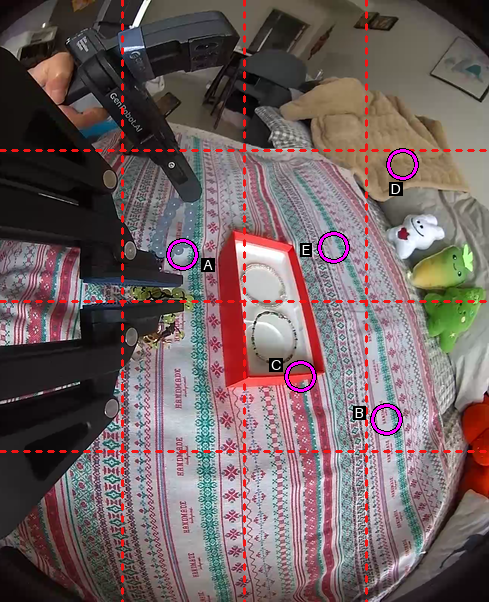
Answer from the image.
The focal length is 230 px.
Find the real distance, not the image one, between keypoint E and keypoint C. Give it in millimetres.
Roughly 328 mm
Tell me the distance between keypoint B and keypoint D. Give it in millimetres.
Roughly 918 mm
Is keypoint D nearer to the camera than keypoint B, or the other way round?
Keypoint B
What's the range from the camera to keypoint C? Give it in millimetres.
Roughly 223 mm
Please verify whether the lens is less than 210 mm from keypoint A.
Nope
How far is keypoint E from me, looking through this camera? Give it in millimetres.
Roughly 453 mm
